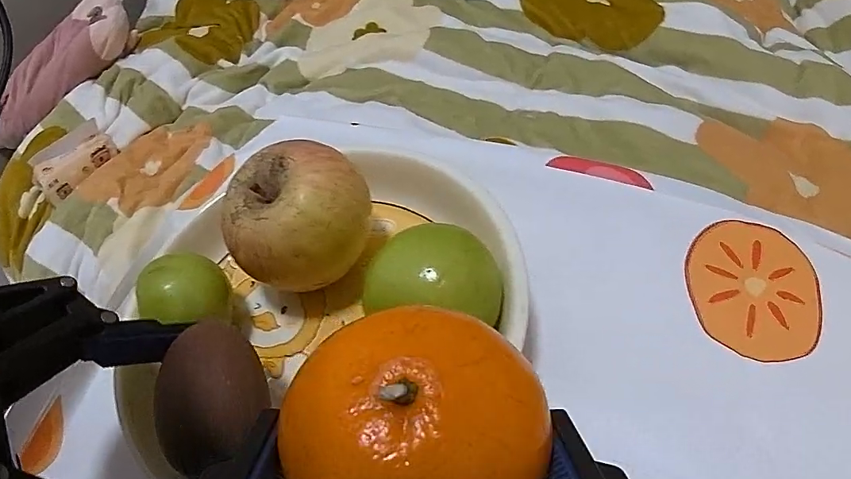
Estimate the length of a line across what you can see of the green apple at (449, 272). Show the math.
Physical span ≈ 5.0 cm
Opposite edges: (369, 264), (501, 278)
Apparent span = √((501 - 369)² + (278 - 264)²) = 133 px
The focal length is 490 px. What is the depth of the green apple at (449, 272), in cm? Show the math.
Depth = focal length · physical span / apparent span = 490 · 5.0 / 133 = 18.4 cm
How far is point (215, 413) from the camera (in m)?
0.156
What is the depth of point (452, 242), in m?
0.180
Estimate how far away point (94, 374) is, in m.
0.246
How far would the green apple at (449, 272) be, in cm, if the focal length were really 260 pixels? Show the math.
Depth = focal length · physical span / apparent span = 260 · 5.0 / 133 = 9.8 cm
